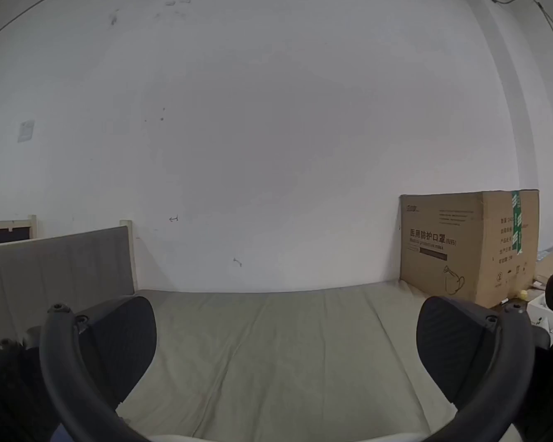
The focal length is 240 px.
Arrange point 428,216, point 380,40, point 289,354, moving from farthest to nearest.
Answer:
point 380,40, point 428,216, point 289,354

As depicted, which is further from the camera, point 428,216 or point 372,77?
point 372,77

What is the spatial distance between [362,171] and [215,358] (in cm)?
111.2

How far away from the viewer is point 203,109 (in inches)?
44.49

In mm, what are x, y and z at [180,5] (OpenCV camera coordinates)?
(-688, -1431, 1042)

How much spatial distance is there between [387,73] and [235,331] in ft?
5.30

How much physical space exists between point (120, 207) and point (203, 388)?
41.71 inches

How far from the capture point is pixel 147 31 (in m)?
1.05

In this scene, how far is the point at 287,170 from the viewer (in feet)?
3.90

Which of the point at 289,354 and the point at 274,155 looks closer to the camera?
the point at 289,354

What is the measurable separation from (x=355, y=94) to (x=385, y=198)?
2.074ft

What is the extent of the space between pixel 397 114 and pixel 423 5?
124.8cm

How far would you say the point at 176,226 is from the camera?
3.843 feet

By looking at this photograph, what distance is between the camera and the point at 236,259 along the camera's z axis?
120.5cm

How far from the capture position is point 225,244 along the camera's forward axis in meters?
1.20

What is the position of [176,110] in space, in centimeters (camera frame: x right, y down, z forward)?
(-55.5, -58.9, 111.9)

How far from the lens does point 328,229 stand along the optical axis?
48.30 inches

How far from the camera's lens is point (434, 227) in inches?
37.67

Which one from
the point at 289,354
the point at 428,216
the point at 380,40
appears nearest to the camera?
the point at 289,354

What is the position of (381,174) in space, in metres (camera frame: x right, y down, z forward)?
(0.592, -0.253, 1.222)

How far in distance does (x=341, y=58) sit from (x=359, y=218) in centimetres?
96.3

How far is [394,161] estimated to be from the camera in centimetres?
122.1
